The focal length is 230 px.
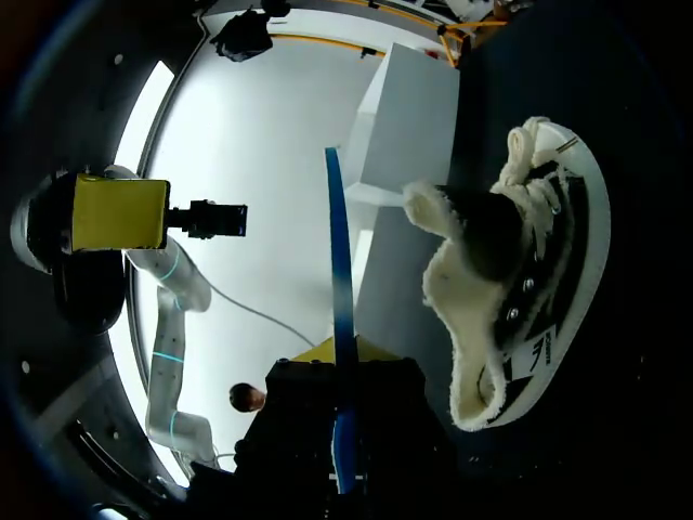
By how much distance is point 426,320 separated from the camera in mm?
327

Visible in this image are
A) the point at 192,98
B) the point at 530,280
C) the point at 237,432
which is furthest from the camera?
the point at 237,432

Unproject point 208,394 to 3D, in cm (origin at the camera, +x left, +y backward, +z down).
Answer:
(122.7, -147.1, 121.8)

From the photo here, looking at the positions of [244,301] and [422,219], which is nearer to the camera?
[422,219]

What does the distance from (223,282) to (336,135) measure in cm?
133.6

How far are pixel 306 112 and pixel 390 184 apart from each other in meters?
1.475

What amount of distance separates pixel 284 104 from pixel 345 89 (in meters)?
0.479

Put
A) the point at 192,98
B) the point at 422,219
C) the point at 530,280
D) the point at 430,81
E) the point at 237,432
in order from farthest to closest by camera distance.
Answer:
the point at 237,432, the point at 192,98, the point at 430,81, the point at 422,219, the point at 530,280

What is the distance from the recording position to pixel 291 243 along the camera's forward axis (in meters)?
1.551

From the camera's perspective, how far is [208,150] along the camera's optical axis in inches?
53.18

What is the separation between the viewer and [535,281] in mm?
90

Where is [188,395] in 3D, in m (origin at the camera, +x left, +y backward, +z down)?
(1.457, -1.431, 1.278)

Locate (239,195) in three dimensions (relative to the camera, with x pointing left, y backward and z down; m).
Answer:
(0.759, -1.450, -0.433)

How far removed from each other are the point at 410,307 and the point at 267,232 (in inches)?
52.53

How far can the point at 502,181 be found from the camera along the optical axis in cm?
11.9

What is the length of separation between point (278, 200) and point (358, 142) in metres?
1.000

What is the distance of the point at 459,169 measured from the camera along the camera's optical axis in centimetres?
30.1

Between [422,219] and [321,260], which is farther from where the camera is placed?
[321,260]

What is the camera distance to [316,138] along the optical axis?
1.452 metres

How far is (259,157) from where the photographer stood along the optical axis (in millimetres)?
1424

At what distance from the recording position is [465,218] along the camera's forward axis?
8.8 cm

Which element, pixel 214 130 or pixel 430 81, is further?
pixel 214 130

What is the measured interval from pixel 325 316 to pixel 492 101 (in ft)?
5.342
